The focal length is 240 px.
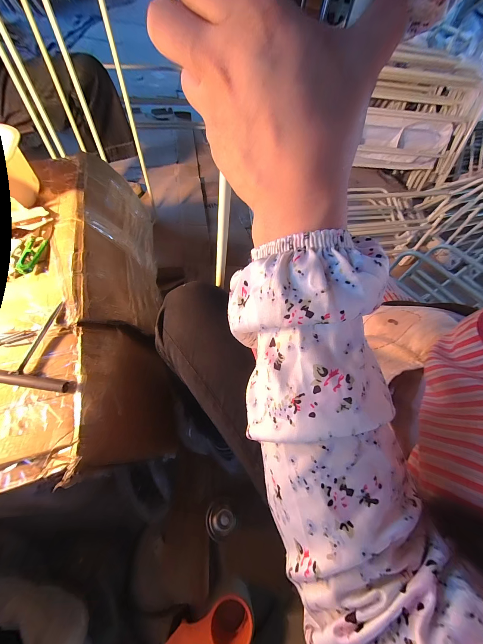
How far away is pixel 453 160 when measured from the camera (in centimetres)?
108.2

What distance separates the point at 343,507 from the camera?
10.0cm

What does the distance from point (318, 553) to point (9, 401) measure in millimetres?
318

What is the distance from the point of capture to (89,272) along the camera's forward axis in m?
0.35

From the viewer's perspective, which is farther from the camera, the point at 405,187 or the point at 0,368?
the point at 405,187

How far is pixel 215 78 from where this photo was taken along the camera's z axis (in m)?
0.11

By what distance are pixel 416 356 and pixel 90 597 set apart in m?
0.65

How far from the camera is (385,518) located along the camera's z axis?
0.10 meters

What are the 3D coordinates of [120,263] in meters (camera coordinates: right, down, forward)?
(-0.218, -0.106, 0.426)

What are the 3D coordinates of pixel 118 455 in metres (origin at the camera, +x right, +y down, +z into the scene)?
(-0.142, 0.154, 0.272)

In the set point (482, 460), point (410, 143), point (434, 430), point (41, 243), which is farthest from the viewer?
point (410, 143)

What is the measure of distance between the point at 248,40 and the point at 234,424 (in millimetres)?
293

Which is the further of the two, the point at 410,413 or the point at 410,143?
the point at 410,143

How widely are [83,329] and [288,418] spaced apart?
0.969ft

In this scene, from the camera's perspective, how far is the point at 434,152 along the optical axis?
3.544 ft

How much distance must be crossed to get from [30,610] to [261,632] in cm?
42.7

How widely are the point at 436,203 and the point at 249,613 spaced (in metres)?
1.52

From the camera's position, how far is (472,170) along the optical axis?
3.923 feet

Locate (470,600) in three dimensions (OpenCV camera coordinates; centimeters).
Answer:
(8.3, 10.1, 8.6)

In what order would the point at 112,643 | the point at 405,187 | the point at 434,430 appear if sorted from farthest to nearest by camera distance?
the point at 405,187, the point at 112,643, the point at 434,430

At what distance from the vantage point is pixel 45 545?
470mm

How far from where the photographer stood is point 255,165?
4.79 inches

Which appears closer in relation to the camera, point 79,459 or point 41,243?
point 79,459
